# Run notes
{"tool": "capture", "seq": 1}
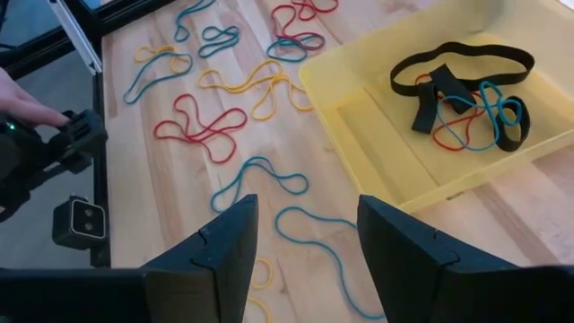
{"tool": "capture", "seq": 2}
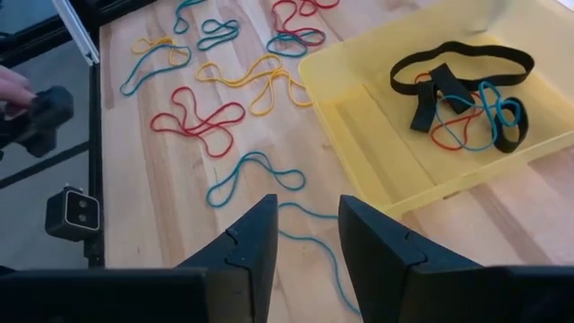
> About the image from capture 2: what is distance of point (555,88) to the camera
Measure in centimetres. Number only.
30.2
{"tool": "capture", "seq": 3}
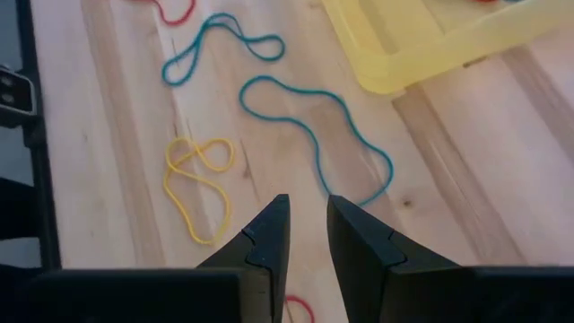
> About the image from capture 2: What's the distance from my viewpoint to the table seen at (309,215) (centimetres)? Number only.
30.2
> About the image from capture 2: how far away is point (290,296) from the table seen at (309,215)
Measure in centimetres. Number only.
7.9
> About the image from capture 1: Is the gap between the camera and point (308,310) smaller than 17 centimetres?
No
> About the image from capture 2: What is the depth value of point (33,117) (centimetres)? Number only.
29.9
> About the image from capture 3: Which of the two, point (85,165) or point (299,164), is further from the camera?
point (85,165)
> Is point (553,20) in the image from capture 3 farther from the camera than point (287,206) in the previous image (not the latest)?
No
